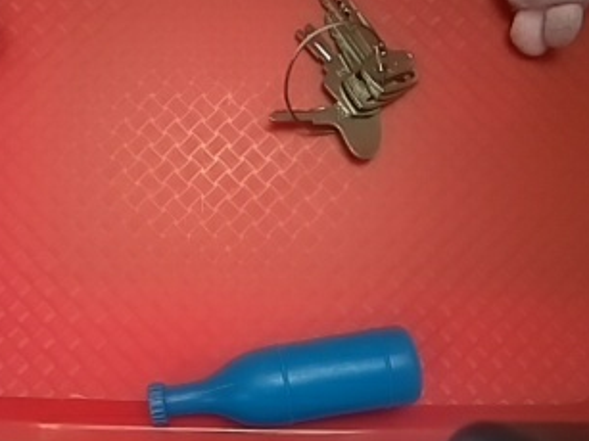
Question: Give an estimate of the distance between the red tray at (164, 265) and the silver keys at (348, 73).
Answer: 12 centimeters

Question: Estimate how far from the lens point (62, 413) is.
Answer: 25 centimeters

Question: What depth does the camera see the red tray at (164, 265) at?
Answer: 28 centimeters

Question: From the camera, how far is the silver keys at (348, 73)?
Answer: 30 centimeters

